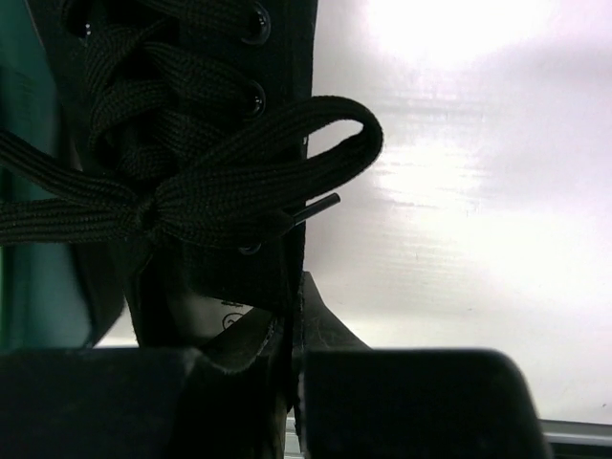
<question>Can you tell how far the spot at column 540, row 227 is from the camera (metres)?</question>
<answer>It's 0.210 m away.</answer>
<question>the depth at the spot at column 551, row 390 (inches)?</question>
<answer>I'd say 10.4 in.</answer>
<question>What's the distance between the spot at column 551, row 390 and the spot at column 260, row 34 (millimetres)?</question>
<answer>Straight line: 299 mm.</answer>
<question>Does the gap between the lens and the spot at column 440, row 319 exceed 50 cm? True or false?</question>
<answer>False.</answer>
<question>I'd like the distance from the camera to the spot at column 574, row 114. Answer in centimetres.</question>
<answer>Its depth is about 18.3 cm.</answer>
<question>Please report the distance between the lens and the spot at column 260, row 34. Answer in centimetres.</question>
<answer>I'd estimate 9.0 cm.</answer>
